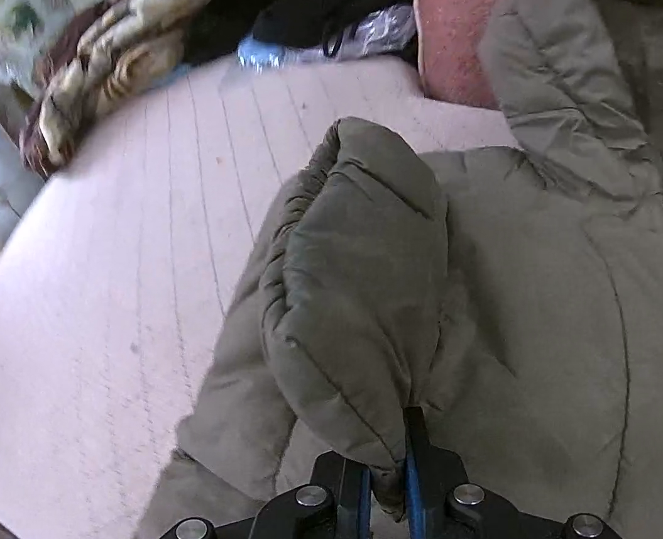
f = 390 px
[INFO] the sleeve cuff at (349, 294) depth (from camera): 104 millimetres.
[INFO] pixel (175, 341) camera depth: 238 millimetres.
[INFO] nearer of pixel (461, 74) and pixel (367, 435): Pixel (367, 435).
[INFO] farther item, pixel (542, 433) vs pixel (597, 301): Pixel (597, 301).
[INFO] depth reading for pixel (394, 211): 129 millimetres.
[INFO] pixel (461, 74)–the sleeve cuff at (349, 294) distance: 368 millimetres.
[INFO] pixel (658, 452) camera depth: 98 millimetres.
